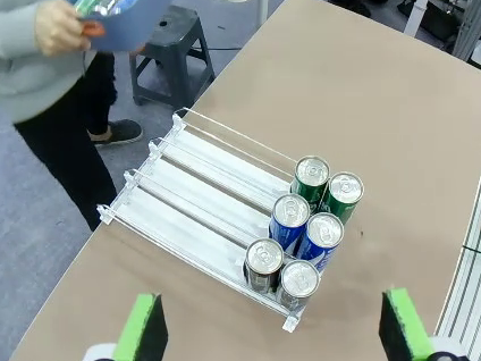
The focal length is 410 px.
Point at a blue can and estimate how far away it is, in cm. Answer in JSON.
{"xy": [290, 211], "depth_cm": 55.9}
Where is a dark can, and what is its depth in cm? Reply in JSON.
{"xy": [344, 192], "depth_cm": 58.1}
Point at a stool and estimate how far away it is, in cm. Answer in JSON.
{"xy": [177, 33], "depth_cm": 160.9}
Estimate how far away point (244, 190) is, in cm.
72.2
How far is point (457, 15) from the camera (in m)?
2.510
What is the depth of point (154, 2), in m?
0.718
